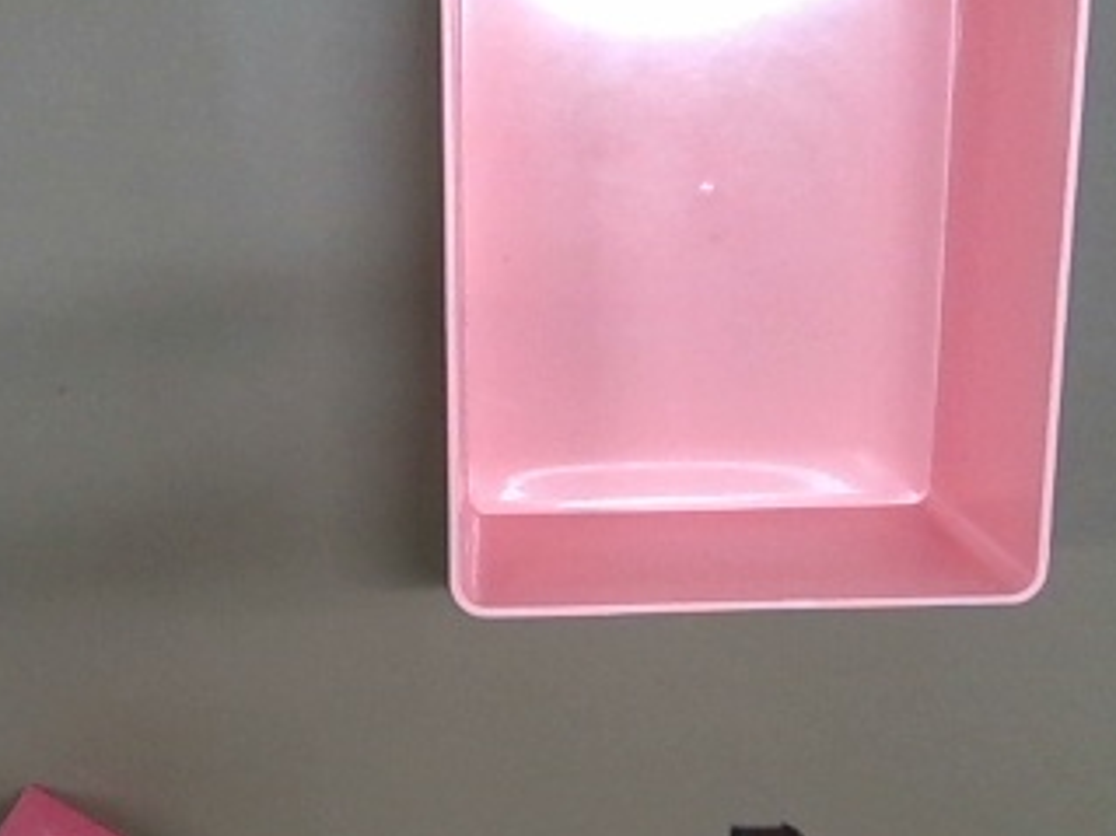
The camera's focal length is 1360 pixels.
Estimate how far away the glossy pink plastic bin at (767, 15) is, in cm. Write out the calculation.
Real size ≈ 25.3 cm
Edges: (449, 194), (1072, 185)
Apparent size = √((1072 − 449)² + (194 − 185)²) = 623 px
Depth = focal length × real size / apparent size = 1360 × 25.3 / 623 = 55.2 cm
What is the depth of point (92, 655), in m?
0.654
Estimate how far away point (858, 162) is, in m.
0.603
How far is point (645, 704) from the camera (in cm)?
65.9
